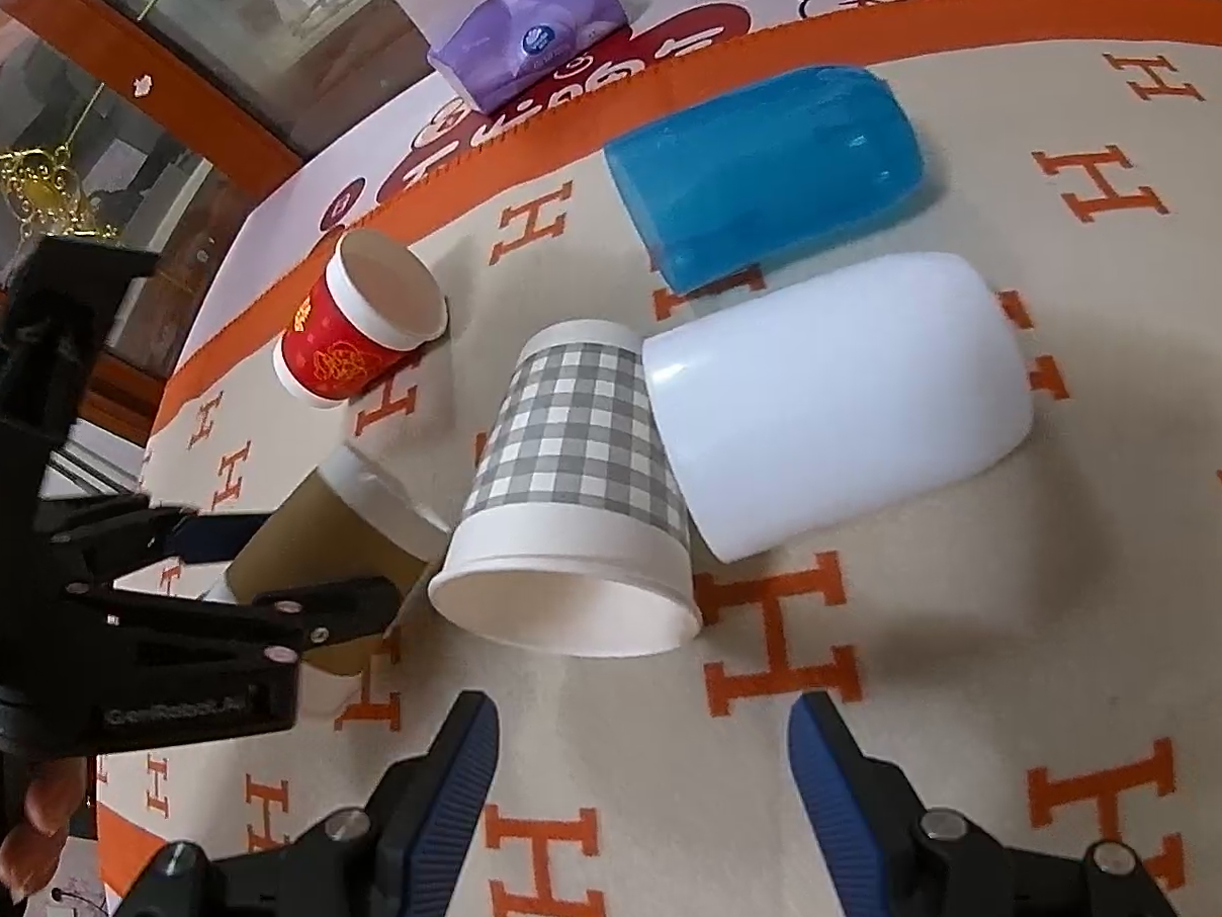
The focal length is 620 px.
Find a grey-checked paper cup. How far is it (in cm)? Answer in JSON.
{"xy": [576, 504], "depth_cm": 14.1}
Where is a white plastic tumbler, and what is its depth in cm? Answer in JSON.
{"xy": [844, 398], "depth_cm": 13.4}
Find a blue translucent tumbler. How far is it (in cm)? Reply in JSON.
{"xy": [768, 175], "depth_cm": 17.2}
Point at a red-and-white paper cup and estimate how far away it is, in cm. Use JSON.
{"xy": [358, 332], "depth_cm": 25.2}
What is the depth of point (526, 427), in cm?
15.7
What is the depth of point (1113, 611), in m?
0.132
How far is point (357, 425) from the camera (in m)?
0.300
